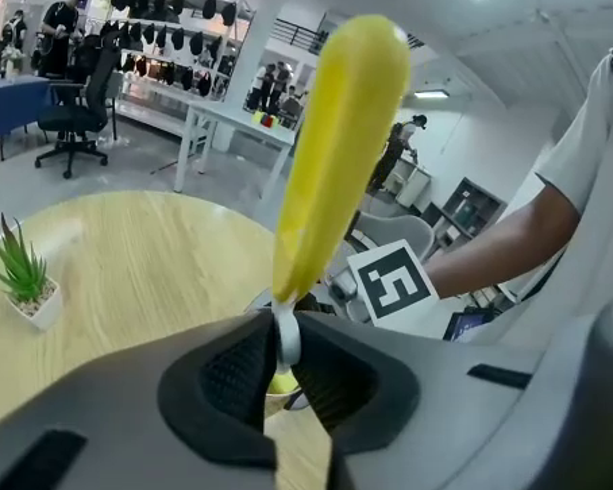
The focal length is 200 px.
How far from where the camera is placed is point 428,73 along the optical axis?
2.850 metres

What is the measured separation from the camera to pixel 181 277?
10.97 inches

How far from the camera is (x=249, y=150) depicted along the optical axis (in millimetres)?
3025

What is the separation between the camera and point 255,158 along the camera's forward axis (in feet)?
9.697

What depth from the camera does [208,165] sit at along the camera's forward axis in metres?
2.107

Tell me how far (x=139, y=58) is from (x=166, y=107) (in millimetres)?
1049

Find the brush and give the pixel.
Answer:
(336, 149)

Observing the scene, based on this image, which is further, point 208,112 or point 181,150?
point 181,150

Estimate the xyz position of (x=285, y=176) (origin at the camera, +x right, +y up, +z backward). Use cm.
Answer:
(-29.9, 102.5, -289.9)

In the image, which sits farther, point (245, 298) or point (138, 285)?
point (245, 298)

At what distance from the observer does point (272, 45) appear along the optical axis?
5382mm

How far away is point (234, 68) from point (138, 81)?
1290 millimetres

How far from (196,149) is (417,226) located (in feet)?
8.677

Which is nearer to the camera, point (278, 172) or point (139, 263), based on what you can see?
point (139, 263)

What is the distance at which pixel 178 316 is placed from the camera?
0.238 metres

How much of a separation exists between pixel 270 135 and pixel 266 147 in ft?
7.431

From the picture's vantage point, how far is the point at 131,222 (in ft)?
0.935

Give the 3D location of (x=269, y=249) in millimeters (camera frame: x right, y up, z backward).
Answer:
(-77, -9, -424)
